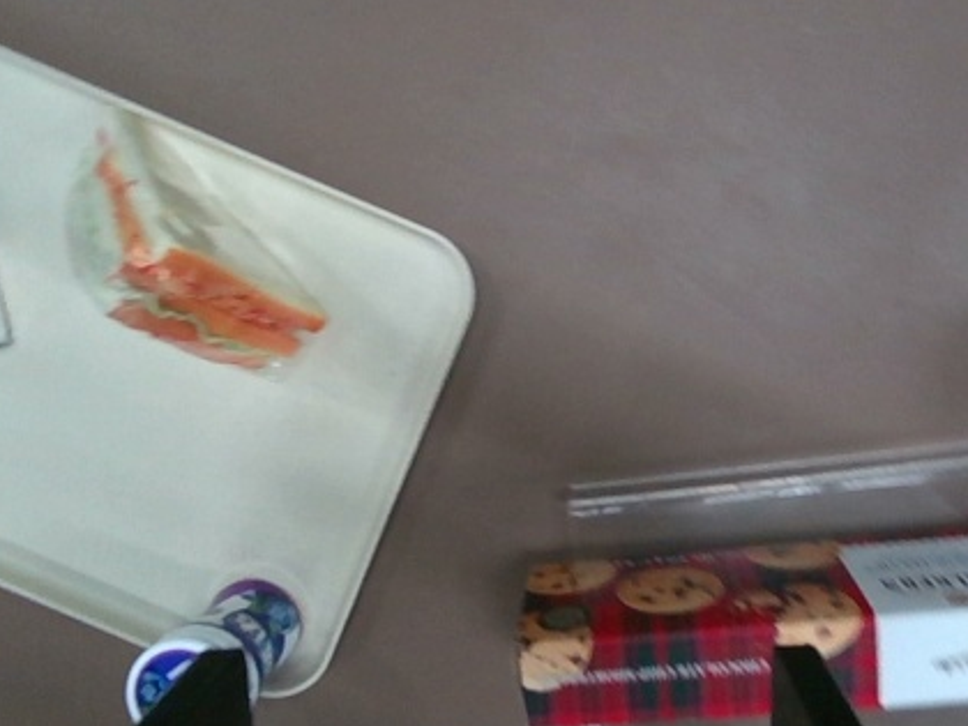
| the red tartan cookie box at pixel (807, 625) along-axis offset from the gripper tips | 0.19 meters |
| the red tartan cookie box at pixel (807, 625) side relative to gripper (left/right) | right |
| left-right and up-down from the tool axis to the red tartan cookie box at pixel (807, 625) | right: 0.10 meters; down: 0.08 meters |
